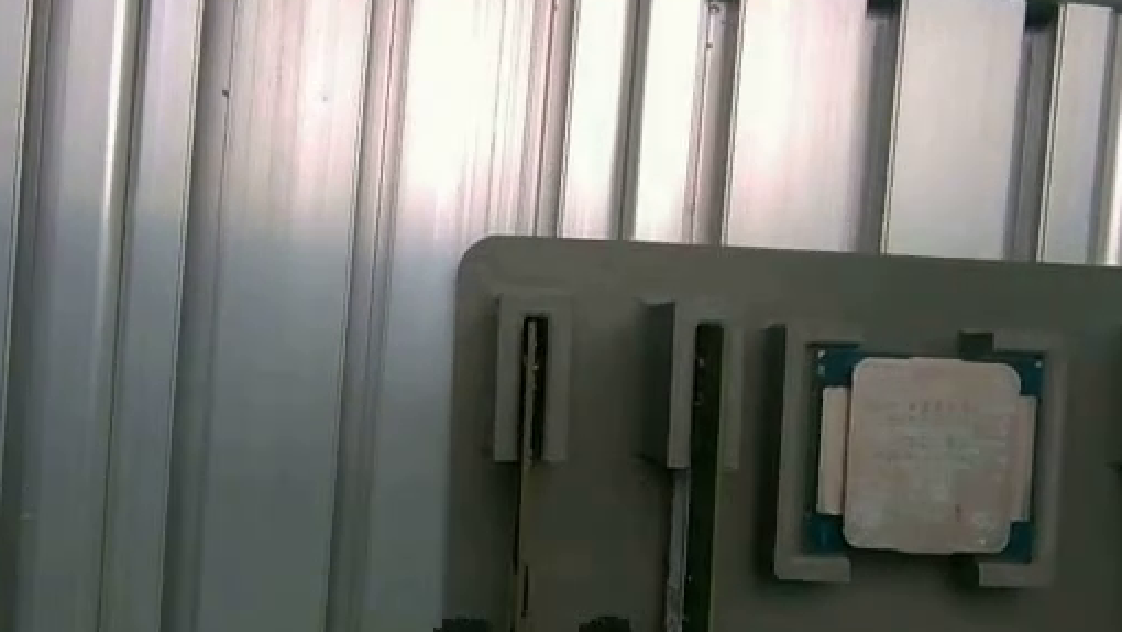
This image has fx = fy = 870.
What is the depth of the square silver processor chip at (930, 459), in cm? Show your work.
True size ≈ 4.2 cm
Edge pixels: (923, 551), (939, 360)
Size in pixels = sqrt((939 - 923)^2 + (551 - 360)^2) = 192 px
Depth = focal length * true size / size in pixels = 870 * 4.2 / 192 = 19.0 cm
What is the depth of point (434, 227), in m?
0.206
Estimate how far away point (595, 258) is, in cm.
20.3
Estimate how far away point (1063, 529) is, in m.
0.205
